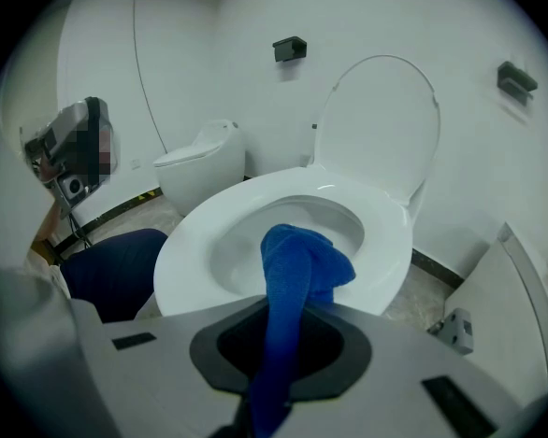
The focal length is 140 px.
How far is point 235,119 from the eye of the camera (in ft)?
3.778

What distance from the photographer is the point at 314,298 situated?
0.089 m

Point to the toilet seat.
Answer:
(191, 258)

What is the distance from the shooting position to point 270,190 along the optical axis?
0.327m

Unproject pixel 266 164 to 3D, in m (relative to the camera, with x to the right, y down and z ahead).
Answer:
(-0.061, -0.447, 1.127)

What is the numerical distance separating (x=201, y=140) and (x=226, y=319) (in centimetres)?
126.3

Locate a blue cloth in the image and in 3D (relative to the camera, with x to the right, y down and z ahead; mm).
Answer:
[298,261], at (16, 27, 86)

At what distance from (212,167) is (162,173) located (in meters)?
0.303

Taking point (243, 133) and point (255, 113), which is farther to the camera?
point (243, 133)

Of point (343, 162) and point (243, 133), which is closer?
point (343, 162)

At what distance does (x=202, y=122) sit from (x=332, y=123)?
144.0 centimetres

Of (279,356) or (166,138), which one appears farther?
(166,138)

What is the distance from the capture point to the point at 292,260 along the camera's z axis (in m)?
0.087

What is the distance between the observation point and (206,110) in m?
1.186

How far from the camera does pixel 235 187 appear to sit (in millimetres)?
300

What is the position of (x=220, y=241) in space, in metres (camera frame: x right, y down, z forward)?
(-0.085, 0.035, 0.214)

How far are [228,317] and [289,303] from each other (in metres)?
0.037

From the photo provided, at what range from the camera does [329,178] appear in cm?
37.3

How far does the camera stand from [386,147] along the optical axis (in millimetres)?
291
